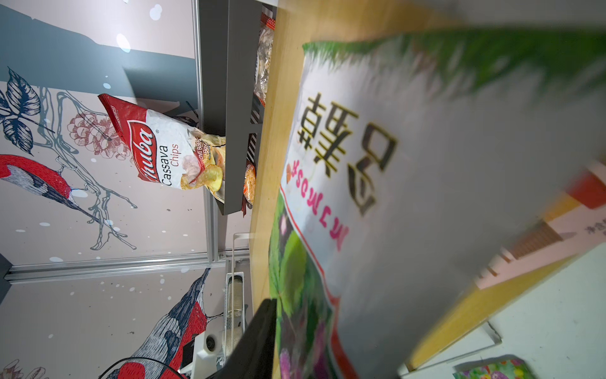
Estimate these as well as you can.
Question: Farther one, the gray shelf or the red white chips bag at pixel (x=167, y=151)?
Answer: the red white chips bag

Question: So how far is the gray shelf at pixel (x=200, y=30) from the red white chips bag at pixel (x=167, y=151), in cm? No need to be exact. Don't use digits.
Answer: nineteen centimetres

